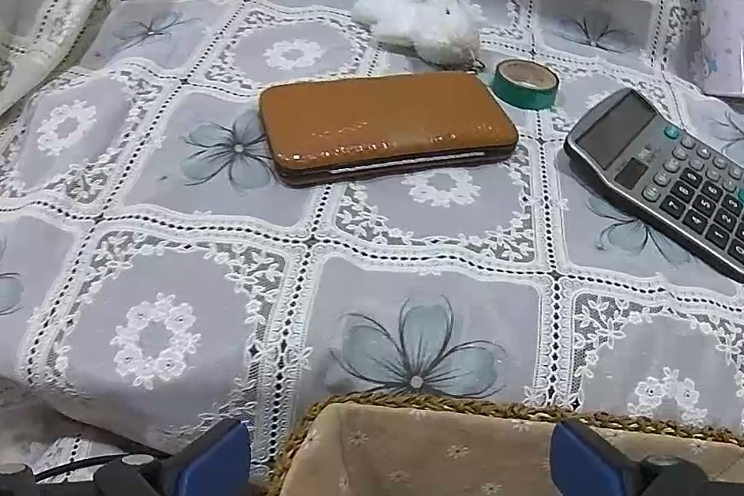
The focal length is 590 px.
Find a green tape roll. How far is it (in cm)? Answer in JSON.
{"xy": [524, 83], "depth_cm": 38.5}
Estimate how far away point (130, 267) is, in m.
0.264
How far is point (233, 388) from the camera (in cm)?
23.9
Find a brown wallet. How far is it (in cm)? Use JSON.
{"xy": [384, 129], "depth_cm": 32.4}
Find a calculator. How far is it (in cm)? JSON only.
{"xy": [672, 180], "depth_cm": 33.6}
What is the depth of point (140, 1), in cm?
43.5
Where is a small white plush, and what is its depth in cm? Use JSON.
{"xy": [423, 22], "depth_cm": 39.4}
